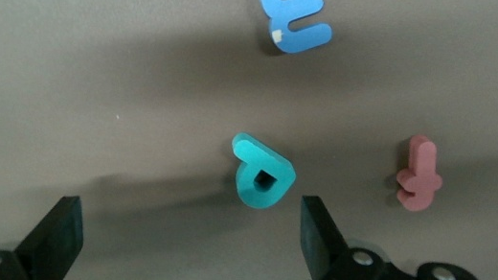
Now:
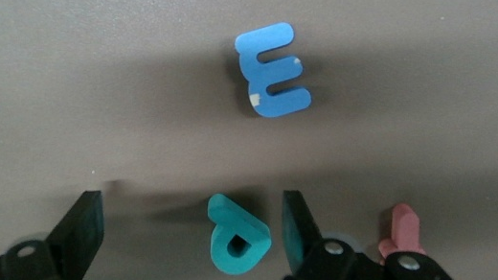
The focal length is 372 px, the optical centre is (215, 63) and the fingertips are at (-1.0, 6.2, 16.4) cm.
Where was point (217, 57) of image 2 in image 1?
out of view
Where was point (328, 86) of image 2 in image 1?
[348, 21]
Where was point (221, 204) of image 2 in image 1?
[246, 141]
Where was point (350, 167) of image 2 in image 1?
[370, 100]
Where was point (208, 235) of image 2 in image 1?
[234, 173]
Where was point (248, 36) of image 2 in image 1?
out of view
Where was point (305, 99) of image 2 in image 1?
[325, 34]
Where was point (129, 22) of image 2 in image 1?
out of view
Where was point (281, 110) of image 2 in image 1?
[302, 46]
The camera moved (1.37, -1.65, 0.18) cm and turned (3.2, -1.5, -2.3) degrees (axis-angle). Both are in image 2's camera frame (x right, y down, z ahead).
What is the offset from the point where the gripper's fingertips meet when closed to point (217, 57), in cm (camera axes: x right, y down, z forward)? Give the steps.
Same point in image 1: out of view, so can't triangulate
Depth by eye ≈ 15.7 cm
Right of the camera = (x - centre x) * depth / focal length = (217 - 215) * 15.7 / 372 = 0.1 cm
Down from the camera = (y - centre y) * depth / focal length = (57 - 63) * 15.7 / 372 = -0.3 cm
Offset = (right, down, depth) - fingertips = (0.1, -0.3, 15.7) - (-1.0, 6.2, 16.4) = (1.1, -6.5, -0.7) cm
Between the fingers? no
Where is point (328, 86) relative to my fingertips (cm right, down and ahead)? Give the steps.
Same point in image 1: (348, 21)
Lens distortion: small
With the camera's turn undone = (348, 21) rotated by (-3.2, 1.5, 2.3) degrees = (360, 47)
Disparity in y = 47 - 86 = -39 px
Pixels from centre = 47 - 63 = -16 px
Depth = (focal length * move down - pixels from centre * move ahead) / disparity = (372 * (-1.65) - (-16) * 0.18) / (-39) = (-613.8 - (-2.88)) / (-39) = -610.92 / (-39) = 15.7 cm
Right of the camera = (x - centre x) * depth / focal length = (328 - 215) * 15.7 / 372 = 4.8 cm
Down from the camera = (y - centre y) * depth / focal length = (86 - 63) * 15.7 / 372 = 1.0 cm
Offset = (right, down, depth) - fingertips = (4.8, 1.0, 15.7) - (-1.0, 6.2, 16.4) = (5.8, -5.2, -0.7) cm
Between the fingers? no
